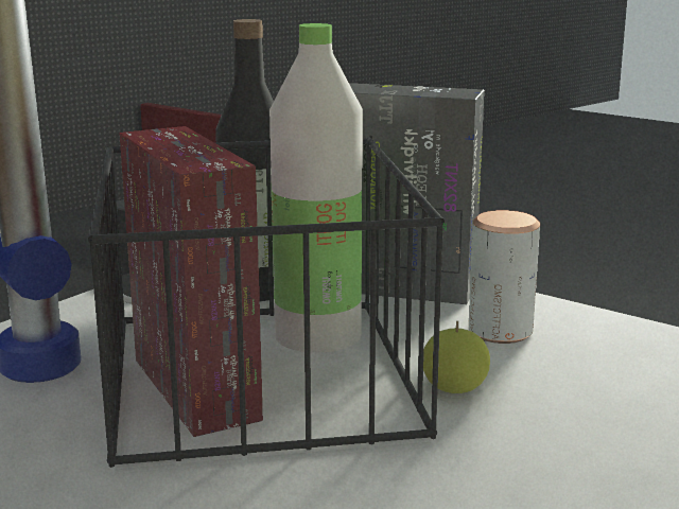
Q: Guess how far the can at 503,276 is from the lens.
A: 100.2 centimeters
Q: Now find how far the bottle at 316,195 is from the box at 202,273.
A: 18.5 centimeters
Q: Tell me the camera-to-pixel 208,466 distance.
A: 80.8 centimeters
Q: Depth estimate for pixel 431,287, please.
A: 113.3 centimeters
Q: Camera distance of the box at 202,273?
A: 81.0 centimeters
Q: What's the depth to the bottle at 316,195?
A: 95.7 centimeters
